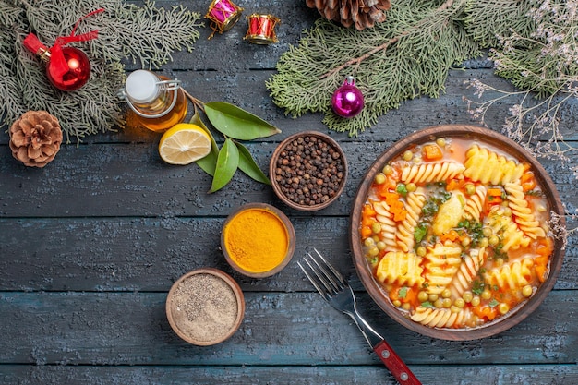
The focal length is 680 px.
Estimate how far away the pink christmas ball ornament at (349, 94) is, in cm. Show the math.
Edges: (347, 75), (347, 118)
Physical size ≈ 4.6 cm
Size in pixels = 118 - 75 = 43 px
Distance = focal length · physical size / size in pixels = 680 · 4.6 / 43 = 72.7 cm
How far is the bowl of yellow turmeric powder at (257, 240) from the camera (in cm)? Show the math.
Edges: (257, 203), (257, 278)
Physical size ≈ 8.2 cm
Size in pixels = 278 - 203 = 75 px
Distance = focal length · physical size / size in pixels = 680 · 8.2 / 75 = 74.3 cm
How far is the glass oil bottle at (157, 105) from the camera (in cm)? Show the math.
Edges: (118, 94), (185, 94)
Physical size ≈ 7.2 cm
Size in pixels = 185 - 118 = 67 px
Distance = focal length · physical size / size in pixels = 680 · 7.2 / 67 = 73.1 cm
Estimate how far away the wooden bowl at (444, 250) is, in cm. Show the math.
Edges: (349, 237), (565, 237)
Physical size ≈ 22.7 cm
Size in pixels = 565 - 349 = 216 px
Distance = focal length · physical size / size in pixels = 680 · 22.7 / 216 = 71.5 cm
